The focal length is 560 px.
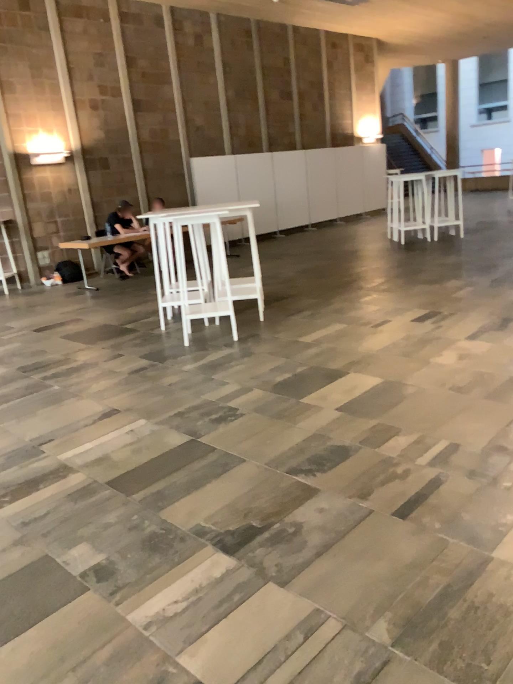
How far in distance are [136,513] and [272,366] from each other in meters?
1.96

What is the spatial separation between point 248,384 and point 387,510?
5.81 ft

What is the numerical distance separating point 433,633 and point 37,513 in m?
1.85

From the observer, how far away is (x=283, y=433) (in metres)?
3.25

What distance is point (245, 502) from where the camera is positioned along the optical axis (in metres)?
2.60

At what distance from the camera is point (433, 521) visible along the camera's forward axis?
7.59ft

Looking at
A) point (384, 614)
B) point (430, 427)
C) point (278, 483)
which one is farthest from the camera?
point (430, 427)

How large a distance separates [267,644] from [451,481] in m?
1.21

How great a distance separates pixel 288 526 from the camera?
2.38 meters

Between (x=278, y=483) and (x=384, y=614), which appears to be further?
(x=278, y=483)

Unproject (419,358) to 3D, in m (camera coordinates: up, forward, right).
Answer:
(-0.18, 4.18, 1.22)

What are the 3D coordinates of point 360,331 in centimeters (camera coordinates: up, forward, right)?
(3, 493, 92)

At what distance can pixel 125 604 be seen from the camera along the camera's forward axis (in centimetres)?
204

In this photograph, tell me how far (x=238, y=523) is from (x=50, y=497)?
1.02m

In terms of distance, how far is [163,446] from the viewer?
325 centimetres

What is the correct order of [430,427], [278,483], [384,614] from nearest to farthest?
[384,614] < [278,483] < [430,427]

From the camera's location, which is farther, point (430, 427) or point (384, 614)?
point (430, 427)

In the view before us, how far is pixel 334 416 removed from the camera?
3389mm

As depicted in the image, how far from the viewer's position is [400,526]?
230 centimetres

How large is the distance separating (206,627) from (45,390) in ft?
9.67

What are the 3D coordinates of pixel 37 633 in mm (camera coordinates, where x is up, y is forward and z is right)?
(-1034, 1944, -754)

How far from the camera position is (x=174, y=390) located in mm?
4066
